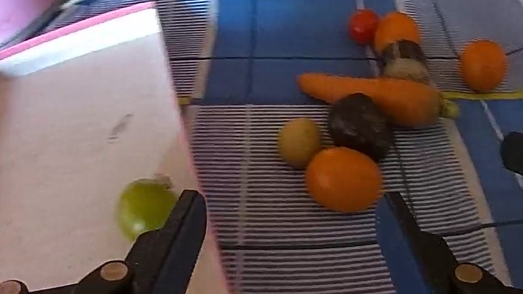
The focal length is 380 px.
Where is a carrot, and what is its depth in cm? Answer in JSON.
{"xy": [413, 104], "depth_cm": 22.1}
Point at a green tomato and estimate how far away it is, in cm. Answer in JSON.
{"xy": [145, 203], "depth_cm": 16.1}
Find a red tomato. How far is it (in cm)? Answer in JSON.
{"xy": [362, 27], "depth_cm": 29.3}
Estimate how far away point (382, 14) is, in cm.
31.7
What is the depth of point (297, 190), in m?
0.203
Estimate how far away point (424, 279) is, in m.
0.073
